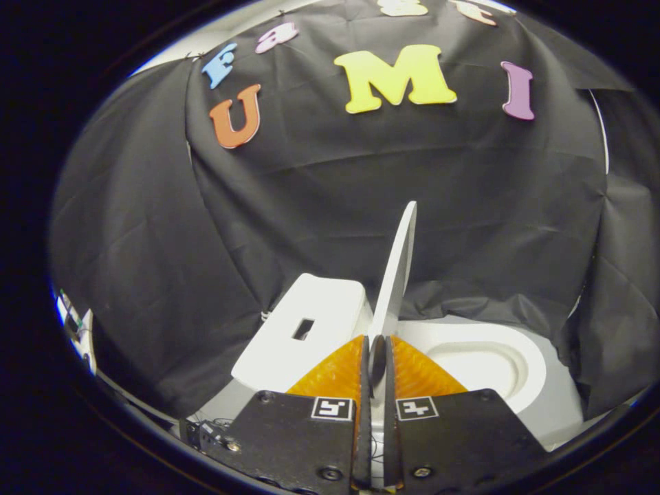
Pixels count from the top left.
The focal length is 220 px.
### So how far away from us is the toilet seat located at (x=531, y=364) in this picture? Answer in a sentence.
That's 28.0 centimetres.

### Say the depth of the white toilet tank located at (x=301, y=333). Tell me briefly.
About 41.2 centimetres.

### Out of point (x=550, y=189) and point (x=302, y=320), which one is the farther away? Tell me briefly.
Probably point (x=550, y=189).

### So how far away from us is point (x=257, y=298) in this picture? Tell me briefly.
Looks like 145.1 centimetres.

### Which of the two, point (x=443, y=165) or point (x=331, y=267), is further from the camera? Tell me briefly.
Point (x=331, y=267).

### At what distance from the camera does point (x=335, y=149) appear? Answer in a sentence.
It's about 82.0 centimetres away.

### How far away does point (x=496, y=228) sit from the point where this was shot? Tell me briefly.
Approximately 74.8 centimetres.

